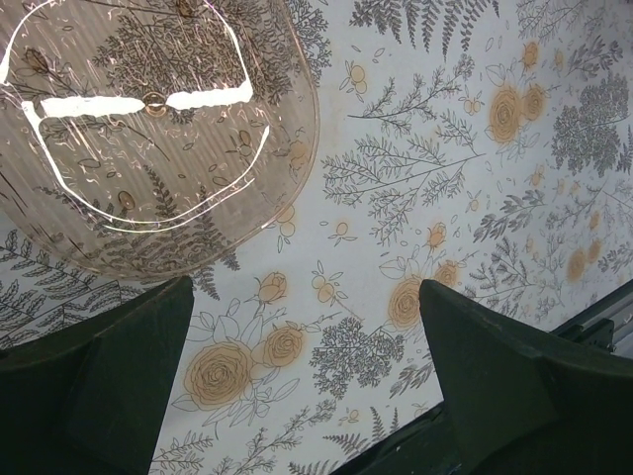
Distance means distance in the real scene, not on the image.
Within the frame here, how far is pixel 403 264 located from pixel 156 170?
0.178 m

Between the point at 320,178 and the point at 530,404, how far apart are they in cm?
17.4

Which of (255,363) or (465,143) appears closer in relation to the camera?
(255,363)

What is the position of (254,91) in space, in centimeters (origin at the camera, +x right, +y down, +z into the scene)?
(-2.8, -7.7, 20.0)

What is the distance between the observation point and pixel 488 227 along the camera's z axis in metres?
0.326

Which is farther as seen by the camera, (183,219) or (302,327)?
(302,327)

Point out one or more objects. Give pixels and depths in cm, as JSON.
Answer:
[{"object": "translucent pink plate", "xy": [147, 129], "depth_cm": 17.7}]

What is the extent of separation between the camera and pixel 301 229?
0.230 metres

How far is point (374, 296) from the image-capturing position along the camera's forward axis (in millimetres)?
271

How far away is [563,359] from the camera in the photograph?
0.072m

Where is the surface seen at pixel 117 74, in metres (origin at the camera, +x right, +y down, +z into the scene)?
(-0.083, -0.072, 0.166)

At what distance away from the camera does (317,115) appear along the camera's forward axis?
0.728ft

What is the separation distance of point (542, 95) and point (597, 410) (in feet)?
1.161

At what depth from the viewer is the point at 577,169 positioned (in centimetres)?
38.9

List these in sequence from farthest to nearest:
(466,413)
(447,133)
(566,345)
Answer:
(447,133) > (466,413) > (566,345)

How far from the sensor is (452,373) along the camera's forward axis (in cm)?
11.6

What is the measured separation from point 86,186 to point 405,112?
0.633ft

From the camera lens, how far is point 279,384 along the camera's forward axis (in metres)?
0.242
